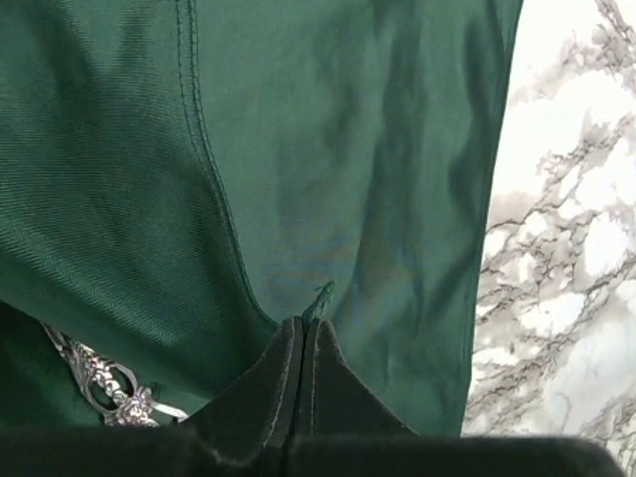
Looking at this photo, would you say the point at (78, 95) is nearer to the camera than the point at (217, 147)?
yes
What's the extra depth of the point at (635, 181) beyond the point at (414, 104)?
0.149 m
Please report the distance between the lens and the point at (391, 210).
0.241 m
